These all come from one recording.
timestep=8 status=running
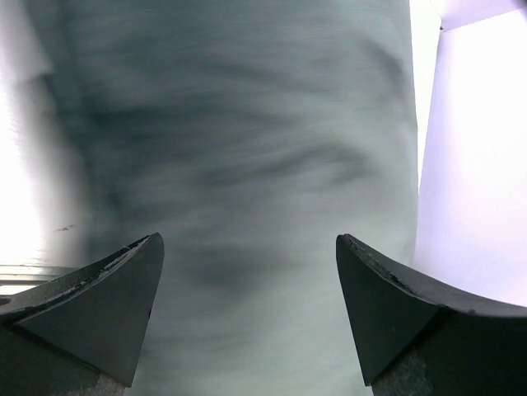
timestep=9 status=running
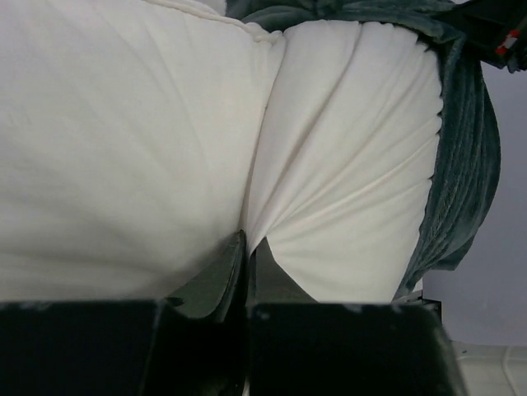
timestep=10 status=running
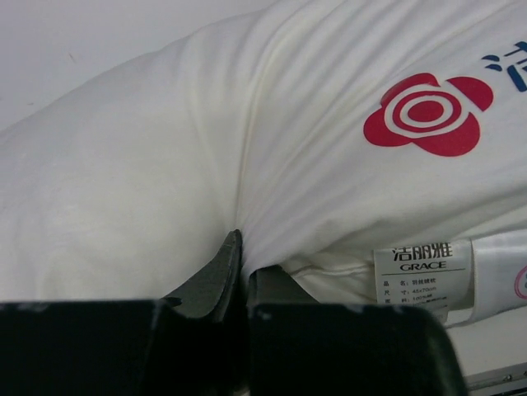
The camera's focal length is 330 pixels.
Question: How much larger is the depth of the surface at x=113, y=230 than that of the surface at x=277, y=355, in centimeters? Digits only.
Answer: 19.4

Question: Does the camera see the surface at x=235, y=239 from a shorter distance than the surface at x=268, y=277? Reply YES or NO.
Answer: NO

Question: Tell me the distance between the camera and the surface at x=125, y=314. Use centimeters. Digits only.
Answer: 3.3

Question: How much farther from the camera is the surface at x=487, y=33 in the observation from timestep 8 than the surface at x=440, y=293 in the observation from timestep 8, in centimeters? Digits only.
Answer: 76.6

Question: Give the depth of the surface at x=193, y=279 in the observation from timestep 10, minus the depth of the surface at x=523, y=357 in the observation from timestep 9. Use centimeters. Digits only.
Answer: -29.7

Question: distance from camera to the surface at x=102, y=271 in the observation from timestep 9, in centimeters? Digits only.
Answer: 14.0

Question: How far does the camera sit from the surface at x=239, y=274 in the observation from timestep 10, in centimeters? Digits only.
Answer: 9.8

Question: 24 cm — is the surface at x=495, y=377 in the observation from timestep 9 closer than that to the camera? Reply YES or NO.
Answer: NO

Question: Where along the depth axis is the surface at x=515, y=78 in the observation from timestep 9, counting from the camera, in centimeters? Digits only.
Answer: 66.8

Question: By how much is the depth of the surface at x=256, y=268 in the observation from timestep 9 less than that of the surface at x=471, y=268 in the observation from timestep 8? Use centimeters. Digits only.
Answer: 69.1

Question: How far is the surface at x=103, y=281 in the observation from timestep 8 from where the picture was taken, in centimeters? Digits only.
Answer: 9.3

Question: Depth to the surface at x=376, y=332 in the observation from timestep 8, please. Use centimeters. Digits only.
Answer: 9.8

